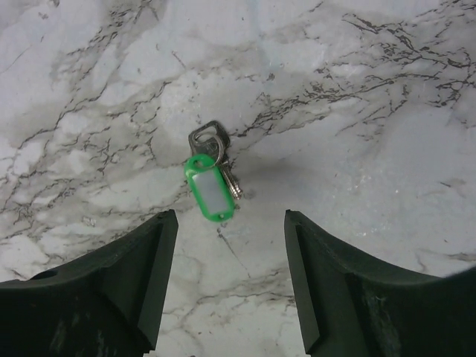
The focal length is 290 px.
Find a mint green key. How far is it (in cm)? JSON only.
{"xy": [205, 180], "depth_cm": 18.9}
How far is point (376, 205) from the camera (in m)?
0.183
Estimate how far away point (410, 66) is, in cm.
15.8
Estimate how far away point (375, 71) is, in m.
0.161
